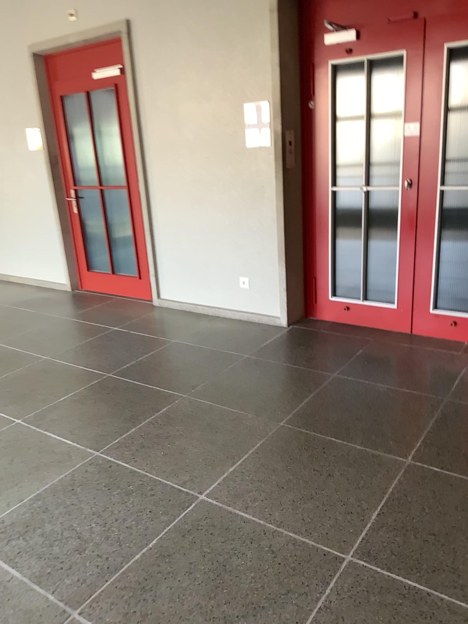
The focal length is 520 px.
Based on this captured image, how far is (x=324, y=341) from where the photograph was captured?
12.7 feet

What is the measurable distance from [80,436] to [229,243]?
2133 millimetres

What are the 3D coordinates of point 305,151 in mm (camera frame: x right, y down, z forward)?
(528, -1205, 3943)

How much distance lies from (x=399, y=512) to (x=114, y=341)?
2660 mm

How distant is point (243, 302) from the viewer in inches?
174

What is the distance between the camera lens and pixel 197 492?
2.28 meters

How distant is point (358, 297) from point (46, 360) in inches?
95.4

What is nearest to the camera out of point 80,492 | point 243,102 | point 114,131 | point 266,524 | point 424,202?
point 266,524

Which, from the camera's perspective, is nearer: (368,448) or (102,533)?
(102,533)

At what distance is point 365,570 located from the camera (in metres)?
1.79

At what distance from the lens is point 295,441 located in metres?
2.62

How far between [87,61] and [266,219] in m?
2.38

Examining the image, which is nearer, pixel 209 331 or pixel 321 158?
pixel 321 158

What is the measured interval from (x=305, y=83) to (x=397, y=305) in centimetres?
176

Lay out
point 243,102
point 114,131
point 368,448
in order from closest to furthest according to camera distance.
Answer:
point 368,448
point 243,102
point 114,131

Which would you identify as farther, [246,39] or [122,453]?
[246,39]

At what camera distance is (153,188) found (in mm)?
4629

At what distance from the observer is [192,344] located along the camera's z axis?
3969 mm

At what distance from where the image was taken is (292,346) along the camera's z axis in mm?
3803

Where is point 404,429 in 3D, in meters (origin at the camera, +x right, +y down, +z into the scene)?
(0.86, 0.60, 2.64)

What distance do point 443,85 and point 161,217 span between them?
2502 mm

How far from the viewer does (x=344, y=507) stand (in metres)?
2.12

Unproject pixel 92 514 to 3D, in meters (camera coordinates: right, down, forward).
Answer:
(-0.60, 0.86, 2.19)
